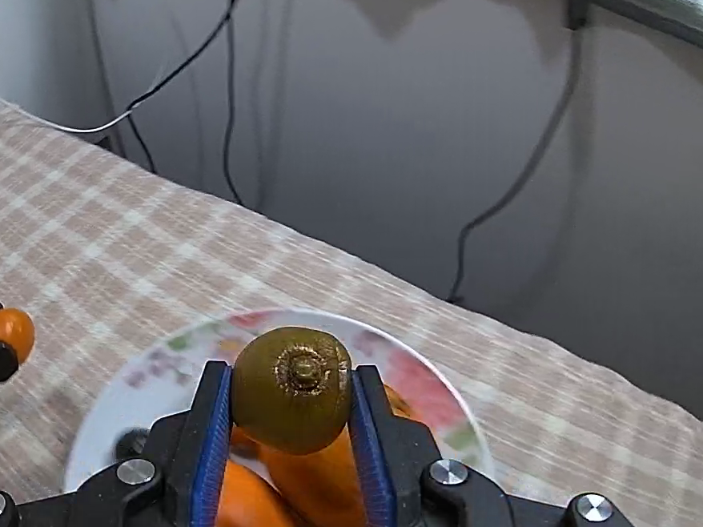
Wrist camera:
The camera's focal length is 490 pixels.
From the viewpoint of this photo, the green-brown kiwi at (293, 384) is 4.1 inches away.
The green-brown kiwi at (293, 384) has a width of 1.1 inches.
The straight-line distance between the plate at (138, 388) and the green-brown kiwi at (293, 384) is 5.2 inches.
